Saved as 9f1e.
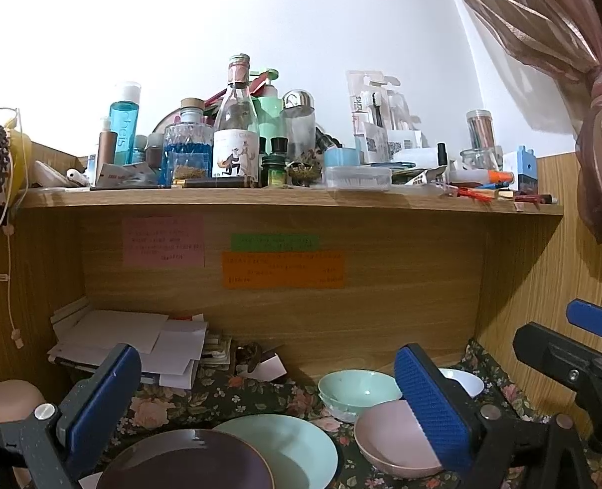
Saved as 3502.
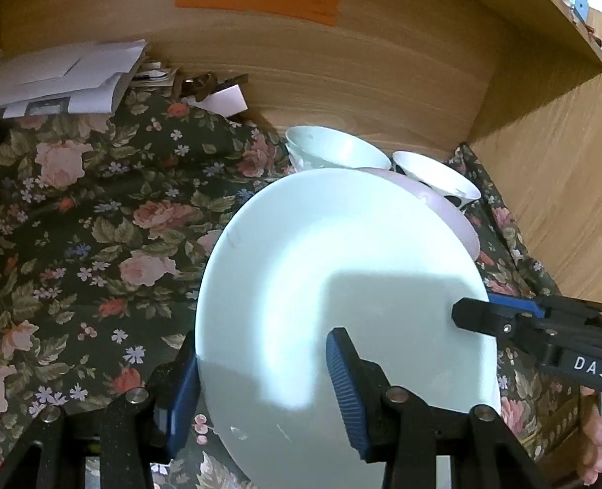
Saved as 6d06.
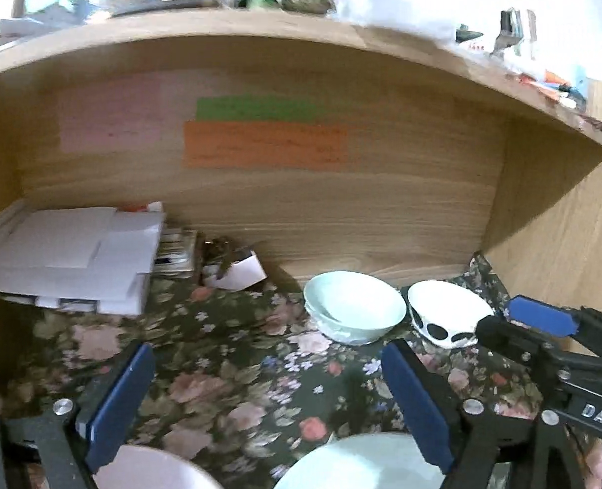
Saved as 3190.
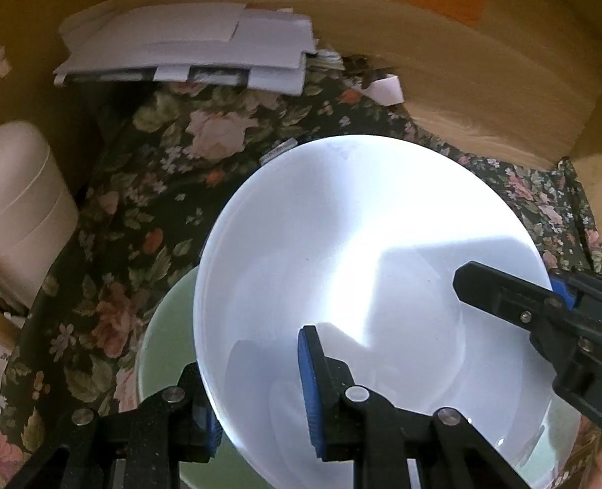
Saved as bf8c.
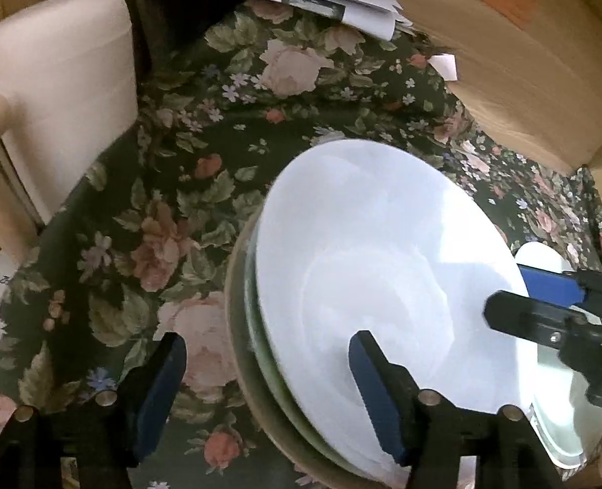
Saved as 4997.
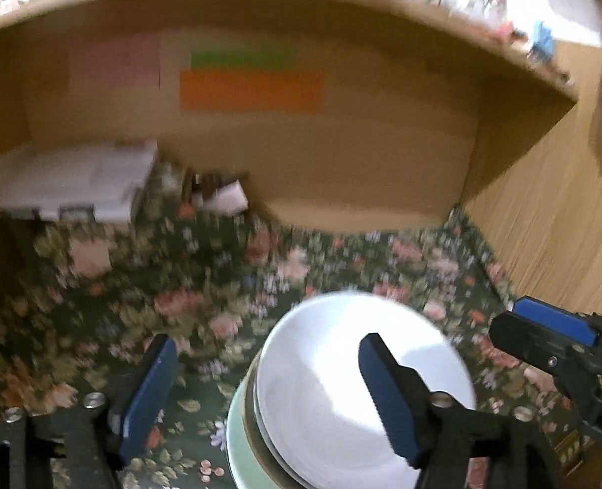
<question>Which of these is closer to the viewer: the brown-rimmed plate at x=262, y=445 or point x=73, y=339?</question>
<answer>The brown-rimmed plate at x=262, y=445.</answer>
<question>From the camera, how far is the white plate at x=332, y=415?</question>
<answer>Approx. 18.5 centimetres.</answer>
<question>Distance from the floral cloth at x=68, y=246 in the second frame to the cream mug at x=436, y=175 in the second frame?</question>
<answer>Approx. 51.0 centimetres.</answer>
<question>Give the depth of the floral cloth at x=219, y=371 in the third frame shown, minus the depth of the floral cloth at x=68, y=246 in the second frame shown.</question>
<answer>10.7 centimetres.</answer>
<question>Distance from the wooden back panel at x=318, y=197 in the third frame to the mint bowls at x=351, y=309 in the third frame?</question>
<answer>Approx. 17.7 centimetres.</answer>
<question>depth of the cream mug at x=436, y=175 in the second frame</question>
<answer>Approx. 46.3 centimetres.</answer>
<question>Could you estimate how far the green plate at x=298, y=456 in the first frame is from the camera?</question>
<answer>Approx. 33.8 centimetres.</answer>
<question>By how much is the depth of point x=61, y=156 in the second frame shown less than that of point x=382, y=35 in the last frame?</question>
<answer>9.3 centimetres.</answer>
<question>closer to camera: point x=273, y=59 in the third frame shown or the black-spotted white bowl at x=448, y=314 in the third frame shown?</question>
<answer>Point x=273, y=59 in the third frame shown.</answer>
